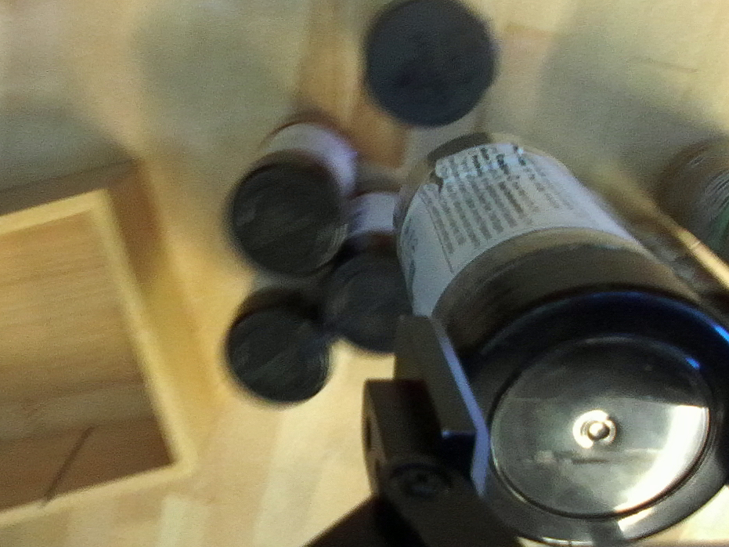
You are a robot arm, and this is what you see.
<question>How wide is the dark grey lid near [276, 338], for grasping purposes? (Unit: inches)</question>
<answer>Approximately 1.6 in</answer>
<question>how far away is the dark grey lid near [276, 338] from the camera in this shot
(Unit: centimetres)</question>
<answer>Approximately 31.6 cm</answer>
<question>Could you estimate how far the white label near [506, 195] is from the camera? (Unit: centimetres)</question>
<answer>Approximately 20.2 cm</answer>
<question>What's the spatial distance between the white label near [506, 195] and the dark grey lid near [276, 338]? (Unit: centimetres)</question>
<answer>Approximately 13.2 cm</answer>
